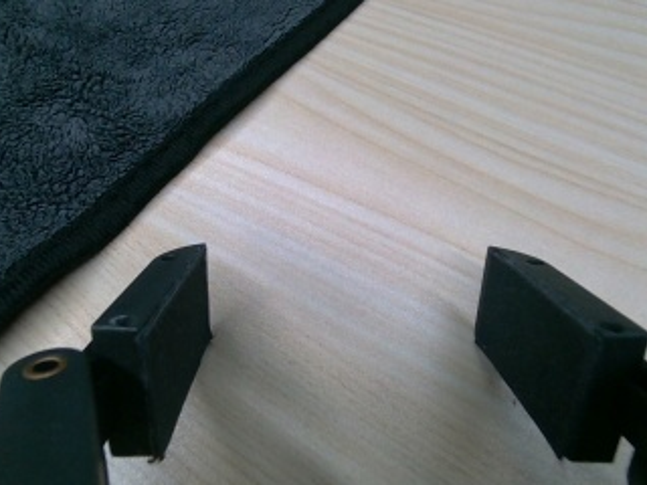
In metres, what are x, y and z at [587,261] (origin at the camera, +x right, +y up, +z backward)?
(0.070, -0.005, -0.121)

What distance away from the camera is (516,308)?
0.260ft

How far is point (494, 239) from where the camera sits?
0.405ft

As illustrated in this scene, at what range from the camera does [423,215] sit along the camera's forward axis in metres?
0.126

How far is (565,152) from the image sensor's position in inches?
5.54

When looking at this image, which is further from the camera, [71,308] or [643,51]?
[643,51]

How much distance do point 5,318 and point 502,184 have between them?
0.140 m

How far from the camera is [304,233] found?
0.399 feet

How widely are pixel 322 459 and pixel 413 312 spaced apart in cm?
4.1

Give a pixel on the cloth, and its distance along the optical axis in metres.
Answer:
[23,132], 0.134 metres

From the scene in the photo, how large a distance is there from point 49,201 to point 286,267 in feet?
0.232

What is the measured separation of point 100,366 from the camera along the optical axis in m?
0.061

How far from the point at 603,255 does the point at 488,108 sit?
60mm

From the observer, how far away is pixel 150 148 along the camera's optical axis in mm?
133

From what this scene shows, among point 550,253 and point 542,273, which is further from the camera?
point 550,253

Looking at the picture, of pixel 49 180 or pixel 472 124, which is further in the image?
pixel 472 124

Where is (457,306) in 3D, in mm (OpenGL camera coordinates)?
(34, -16, -113)

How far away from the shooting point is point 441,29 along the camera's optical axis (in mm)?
172

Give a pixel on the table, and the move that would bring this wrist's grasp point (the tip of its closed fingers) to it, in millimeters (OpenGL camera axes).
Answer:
(439, 203), offset (31, 18, -16)
